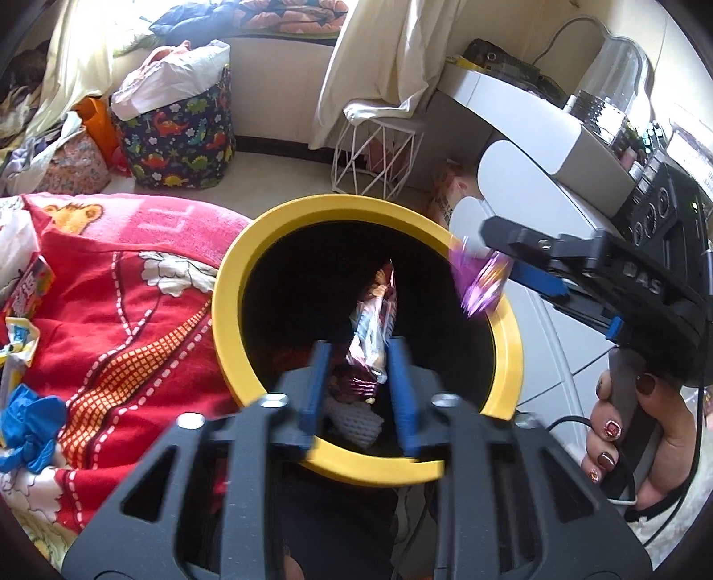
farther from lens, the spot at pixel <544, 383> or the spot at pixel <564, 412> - The spot at pixel <544, 383>.
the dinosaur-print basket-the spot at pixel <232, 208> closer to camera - The dinosaur-print basket.
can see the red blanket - Yes.
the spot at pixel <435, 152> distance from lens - 48 in.
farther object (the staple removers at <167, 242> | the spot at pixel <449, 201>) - No staple removers in view.
